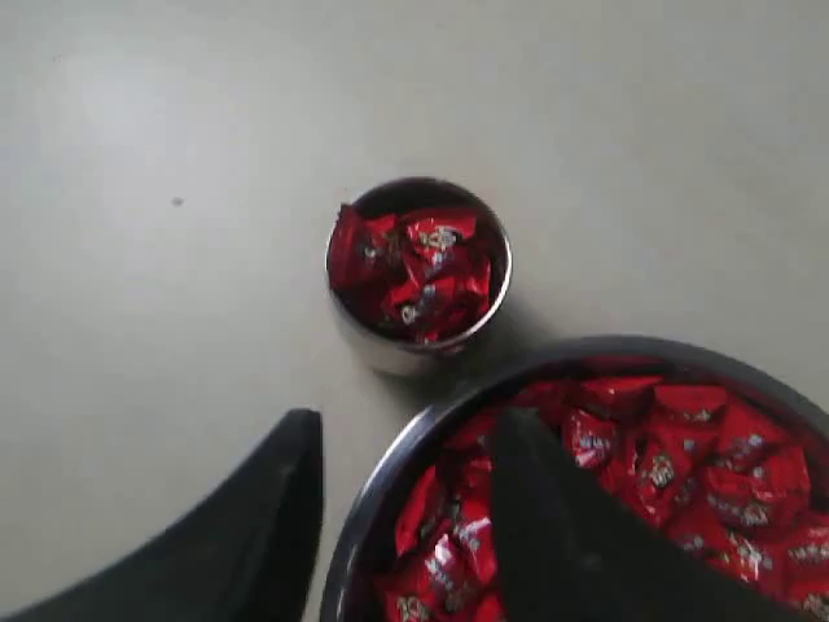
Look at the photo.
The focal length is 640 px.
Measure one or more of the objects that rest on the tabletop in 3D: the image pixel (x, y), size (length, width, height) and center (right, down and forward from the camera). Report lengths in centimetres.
1. metal cup: [382, 353], [6.7, 6.5, 7.8], [0.2, -0.7, 26.1] cm

